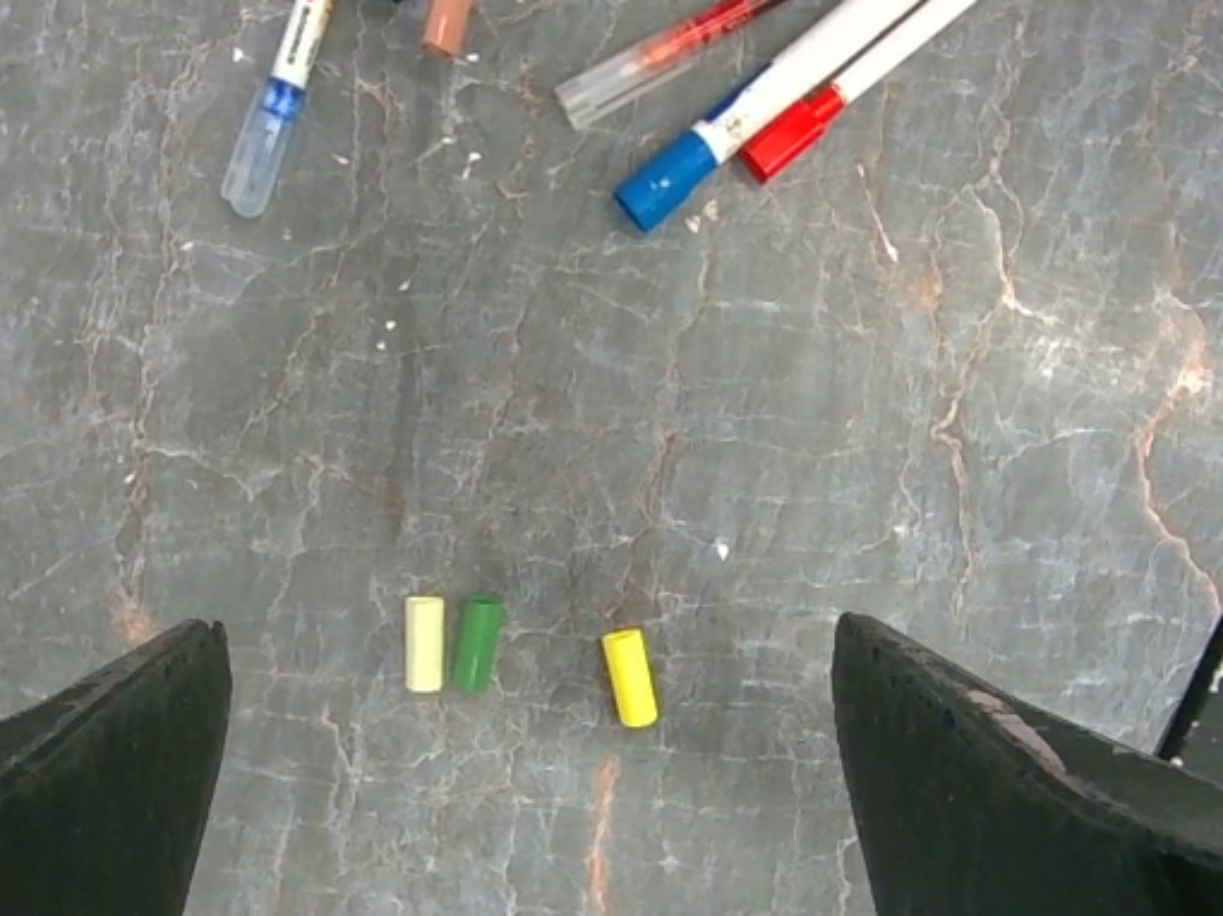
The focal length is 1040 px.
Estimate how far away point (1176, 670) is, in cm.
34.1
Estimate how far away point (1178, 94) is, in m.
0.326
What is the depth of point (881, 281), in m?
0.334
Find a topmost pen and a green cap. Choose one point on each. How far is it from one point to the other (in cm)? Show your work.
Topmost pen: pixel (595, 92), depth ≈ 32.5 cm
Green cap: pixel (476, 639), depth ≈ 33.7 cm
Offset in the image plane ≈ 17.7 cm
Depth offset = 33.7 - 32.5 = 1.2 cm
Distance = √(offset in the image plane² + depth offset²) = √(17.7² + 1.2²) = 17.7 cm
